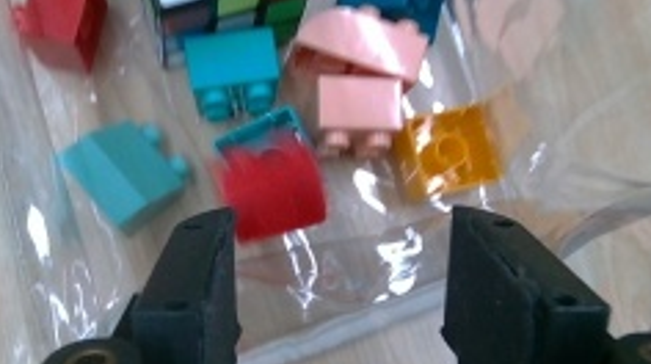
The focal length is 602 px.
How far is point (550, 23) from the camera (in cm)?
26.9
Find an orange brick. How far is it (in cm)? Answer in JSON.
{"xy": [451, 153], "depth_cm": 23.3}
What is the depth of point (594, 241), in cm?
25.9
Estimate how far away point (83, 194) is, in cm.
22.8
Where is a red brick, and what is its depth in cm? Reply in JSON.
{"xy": [271, 186], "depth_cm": 20.3}
